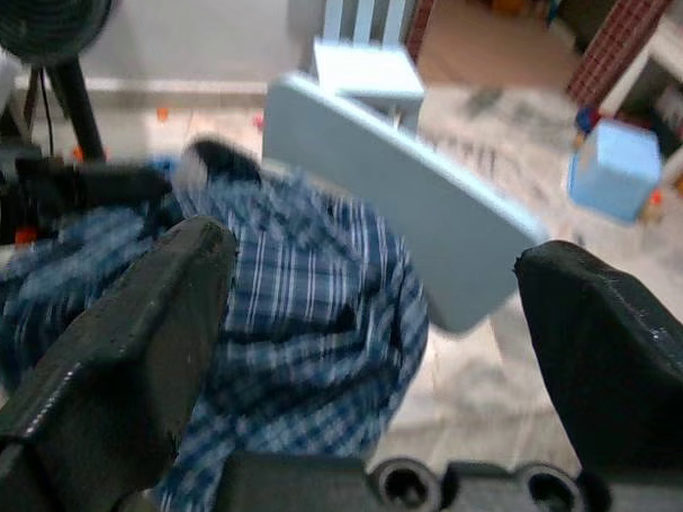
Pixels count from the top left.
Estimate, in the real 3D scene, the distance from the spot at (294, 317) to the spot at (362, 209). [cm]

13.6 cm.

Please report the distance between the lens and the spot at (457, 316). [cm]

50.3 cm.

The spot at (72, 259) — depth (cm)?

29.6 cm.

